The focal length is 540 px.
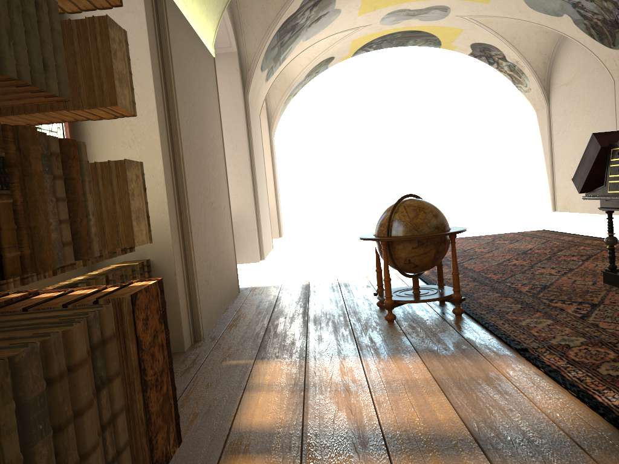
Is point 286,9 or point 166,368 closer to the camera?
point 166,368

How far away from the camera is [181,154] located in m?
6.04

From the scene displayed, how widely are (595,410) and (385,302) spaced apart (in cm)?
292

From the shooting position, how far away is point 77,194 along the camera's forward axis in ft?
4.31

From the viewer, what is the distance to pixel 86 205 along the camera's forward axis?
1368 millimetres

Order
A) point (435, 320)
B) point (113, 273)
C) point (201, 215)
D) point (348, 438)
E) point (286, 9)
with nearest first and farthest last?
point (348, 438) < point (113, 273) < point (435, 320) < point (201, 215) < point (286, 9)

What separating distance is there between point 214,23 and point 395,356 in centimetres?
641

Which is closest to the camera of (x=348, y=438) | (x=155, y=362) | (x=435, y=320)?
(x=155, y=362)

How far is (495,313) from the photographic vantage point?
19.6 feet

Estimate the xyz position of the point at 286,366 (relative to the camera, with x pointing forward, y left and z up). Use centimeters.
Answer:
(490, 21, -113)

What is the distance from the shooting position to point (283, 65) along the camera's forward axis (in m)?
16.9

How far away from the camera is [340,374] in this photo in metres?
4.53

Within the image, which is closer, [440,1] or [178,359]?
[178,359]

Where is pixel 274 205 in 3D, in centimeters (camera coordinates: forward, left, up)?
(2133, 138, 147)

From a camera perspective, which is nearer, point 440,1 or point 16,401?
point 16,401

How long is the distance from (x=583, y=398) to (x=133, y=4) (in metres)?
5.34

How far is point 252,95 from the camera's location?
14397mm

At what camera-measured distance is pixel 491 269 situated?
9032 millimetres

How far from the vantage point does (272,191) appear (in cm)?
2127

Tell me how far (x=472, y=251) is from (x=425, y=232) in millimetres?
5923

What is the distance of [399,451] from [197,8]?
22.2ft

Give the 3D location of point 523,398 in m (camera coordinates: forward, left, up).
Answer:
(3.69, -1.47, -1.07)

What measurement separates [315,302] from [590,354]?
157 inches
